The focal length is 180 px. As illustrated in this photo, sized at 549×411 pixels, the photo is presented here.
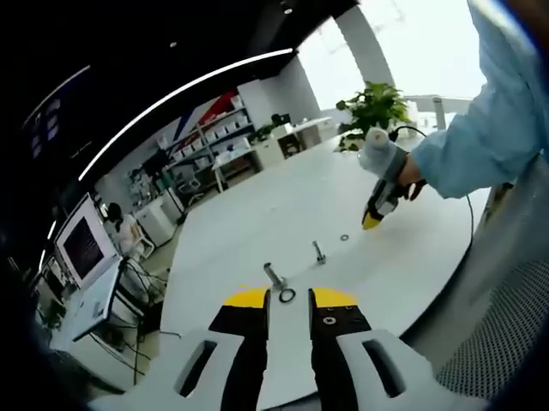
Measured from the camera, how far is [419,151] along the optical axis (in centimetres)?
22.0

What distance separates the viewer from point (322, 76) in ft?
10.84

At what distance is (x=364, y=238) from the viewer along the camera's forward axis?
0.38m

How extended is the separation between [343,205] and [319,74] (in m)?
4.25

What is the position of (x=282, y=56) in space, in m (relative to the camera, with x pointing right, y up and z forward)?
(-0.115, 4.584, 3.977)

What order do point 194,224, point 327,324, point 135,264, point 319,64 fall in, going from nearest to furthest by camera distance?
point 327,324, point 194,224, point 135,264, point 319,64

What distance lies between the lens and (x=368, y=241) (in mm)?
369

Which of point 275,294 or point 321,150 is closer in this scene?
point 275,294

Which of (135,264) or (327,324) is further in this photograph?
(135,264)

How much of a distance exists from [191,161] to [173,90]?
7.541ft

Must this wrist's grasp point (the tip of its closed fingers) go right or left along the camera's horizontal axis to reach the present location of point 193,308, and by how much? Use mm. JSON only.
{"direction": "left", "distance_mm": 238}

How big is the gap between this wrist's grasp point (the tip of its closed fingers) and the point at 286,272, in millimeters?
278

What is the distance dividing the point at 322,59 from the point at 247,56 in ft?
6.46

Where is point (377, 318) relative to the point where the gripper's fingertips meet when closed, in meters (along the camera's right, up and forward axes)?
(0.146, -0.121, 0.096)

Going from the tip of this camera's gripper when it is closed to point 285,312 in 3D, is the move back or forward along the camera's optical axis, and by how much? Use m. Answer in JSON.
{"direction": "forward", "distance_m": 0.175}

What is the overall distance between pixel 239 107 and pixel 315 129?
2.96m

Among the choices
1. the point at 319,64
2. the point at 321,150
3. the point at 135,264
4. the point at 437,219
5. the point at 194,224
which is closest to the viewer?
the point at 437,219

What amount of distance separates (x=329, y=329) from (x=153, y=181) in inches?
184.95

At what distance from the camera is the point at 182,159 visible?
4.77 metres

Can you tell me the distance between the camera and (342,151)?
0.97 m

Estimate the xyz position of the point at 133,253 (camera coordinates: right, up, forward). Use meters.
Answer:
(-1.689, -0.494, 1.419)

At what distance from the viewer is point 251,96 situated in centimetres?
490.7

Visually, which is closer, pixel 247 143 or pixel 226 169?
pixel 247 143

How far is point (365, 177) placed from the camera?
0.62m

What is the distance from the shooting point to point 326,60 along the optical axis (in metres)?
2.84

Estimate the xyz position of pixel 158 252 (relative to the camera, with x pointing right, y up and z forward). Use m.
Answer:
(-2.454, -0.824, 2.764)

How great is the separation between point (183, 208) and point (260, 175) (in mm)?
3583
